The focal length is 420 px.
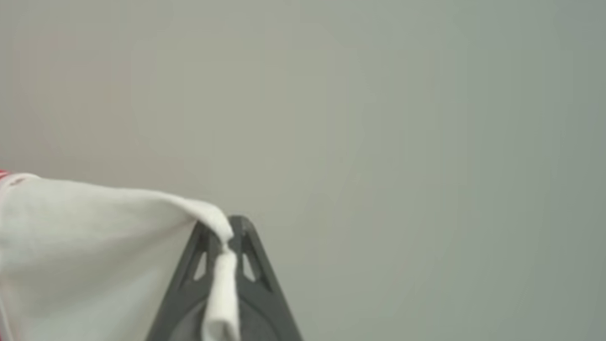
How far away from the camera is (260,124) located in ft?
0.796

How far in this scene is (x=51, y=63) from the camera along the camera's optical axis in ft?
0.704

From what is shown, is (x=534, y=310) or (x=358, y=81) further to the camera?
(x=534, y=310)

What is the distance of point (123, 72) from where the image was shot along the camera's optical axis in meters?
0.223

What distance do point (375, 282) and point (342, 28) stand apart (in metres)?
0.154

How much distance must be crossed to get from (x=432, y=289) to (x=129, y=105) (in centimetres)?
21.9

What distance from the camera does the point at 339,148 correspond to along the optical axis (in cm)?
25.4

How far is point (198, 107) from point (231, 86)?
2.2 centimetres

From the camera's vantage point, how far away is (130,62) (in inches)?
8.80

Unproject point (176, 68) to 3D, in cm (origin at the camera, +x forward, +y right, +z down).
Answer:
(22.9, -7.2, -5.9)

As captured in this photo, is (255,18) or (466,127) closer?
(255,18)

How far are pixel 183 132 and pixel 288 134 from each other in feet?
0.202

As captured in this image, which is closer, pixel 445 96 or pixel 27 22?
pixel 27 22

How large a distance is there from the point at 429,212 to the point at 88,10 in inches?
9.14

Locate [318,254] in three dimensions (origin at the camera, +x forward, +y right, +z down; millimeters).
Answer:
(263, 9, 52)

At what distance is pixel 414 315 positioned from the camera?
0.281m

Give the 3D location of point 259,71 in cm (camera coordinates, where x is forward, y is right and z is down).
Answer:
(23.8, -2.5, -5.6)

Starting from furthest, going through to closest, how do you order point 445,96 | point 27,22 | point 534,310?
1. point 534,310
2. point 445,96
3. point 27,22

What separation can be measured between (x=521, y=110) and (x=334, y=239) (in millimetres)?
129

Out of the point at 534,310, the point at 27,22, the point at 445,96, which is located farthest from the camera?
the point at 534,310

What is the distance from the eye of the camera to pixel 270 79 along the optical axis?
24.0cm

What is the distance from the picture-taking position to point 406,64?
0.253 m

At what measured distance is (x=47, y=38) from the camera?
21.2cm
